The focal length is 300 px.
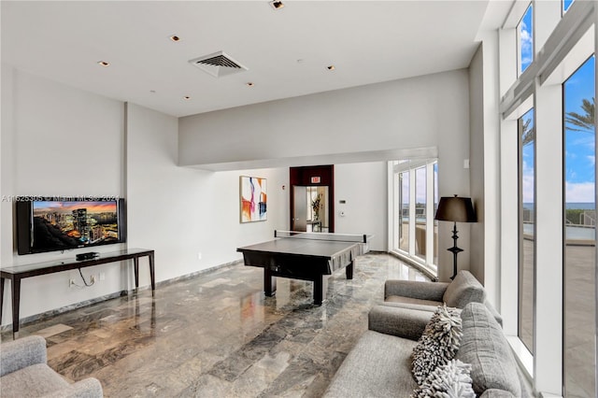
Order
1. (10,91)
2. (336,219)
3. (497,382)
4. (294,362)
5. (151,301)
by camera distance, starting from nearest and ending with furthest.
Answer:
(497,382) < (294,362) < (10,91) < (151,301) < (336,219)

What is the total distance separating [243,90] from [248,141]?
3.24ft

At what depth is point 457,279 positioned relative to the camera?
9.43ft

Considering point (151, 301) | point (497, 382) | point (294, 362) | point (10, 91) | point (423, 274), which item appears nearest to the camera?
point (497, 382)

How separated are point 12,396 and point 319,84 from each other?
430cm

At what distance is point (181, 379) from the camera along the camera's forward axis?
2.58 m

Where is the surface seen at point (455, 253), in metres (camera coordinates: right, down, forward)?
(1.88, 0.66, 3.58)

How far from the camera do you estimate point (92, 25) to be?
2.85m

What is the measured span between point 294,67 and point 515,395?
371cm

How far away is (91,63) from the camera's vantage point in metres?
3.61

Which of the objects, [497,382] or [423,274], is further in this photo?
[423,274]

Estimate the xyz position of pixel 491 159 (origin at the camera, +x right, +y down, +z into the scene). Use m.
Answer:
(2.05, -0.42, 3.17)

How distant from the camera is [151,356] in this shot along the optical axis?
117 inches

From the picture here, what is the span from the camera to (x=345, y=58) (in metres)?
3.57

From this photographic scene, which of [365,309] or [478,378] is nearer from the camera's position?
[478,378]

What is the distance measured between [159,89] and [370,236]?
415 cm

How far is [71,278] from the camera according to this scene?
4.34m

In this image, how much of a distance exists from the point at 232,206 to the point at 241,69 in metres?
4.06

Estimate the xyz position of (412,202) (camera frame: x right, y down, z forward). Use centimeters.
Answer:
(294, 8, 771)

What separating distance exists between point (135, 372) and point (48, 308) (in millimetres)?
2398

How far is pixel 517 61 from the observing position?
308 centimetres

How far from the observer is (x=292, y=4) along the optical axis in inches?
100
